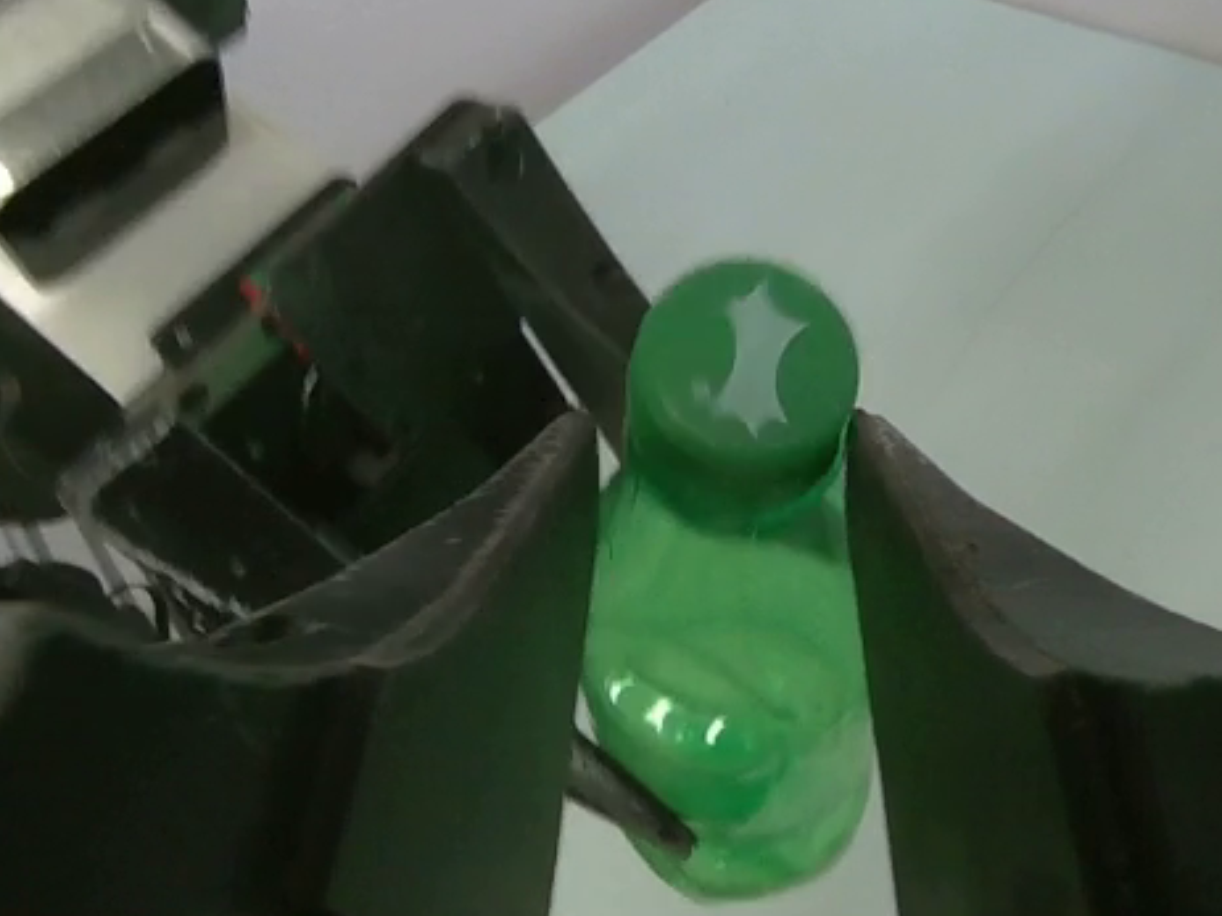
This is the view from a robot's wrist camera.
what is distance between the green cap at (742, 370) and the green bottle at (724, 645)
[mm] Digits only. 50
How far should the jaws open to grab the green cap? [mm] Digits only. 29
